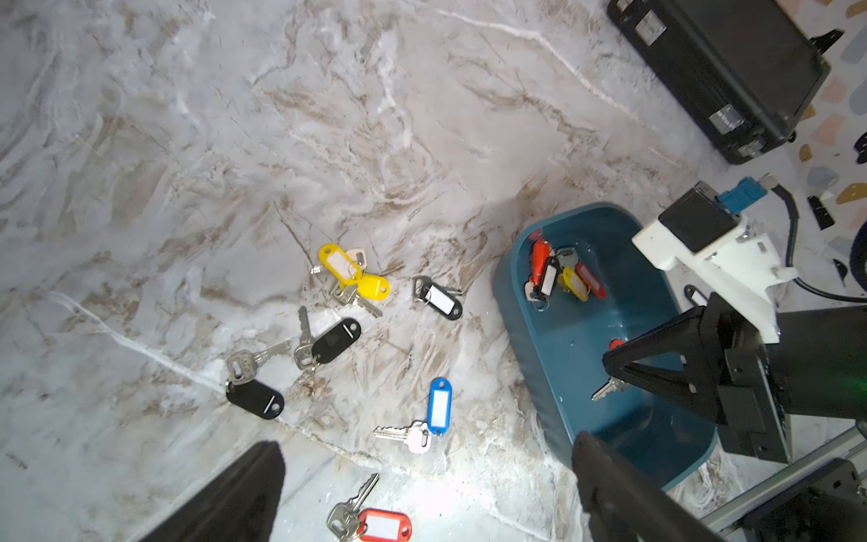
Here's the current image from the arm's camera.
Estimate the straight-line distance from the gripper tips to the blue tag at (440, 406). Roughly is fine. ~20 centimetres
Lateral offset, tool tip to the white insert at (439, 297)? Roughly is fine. 1 centimetre right
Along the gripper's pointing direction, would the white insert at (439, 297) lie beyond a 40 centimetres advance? No
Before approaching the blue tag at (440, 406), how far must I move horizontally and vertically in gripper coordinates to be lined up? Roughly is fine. 1 centimetre right and 14 centimetres down
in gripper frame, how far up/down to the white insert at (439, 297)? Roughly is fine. 7 centimetres down
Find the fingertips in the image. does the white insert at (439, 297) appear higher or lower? Higher
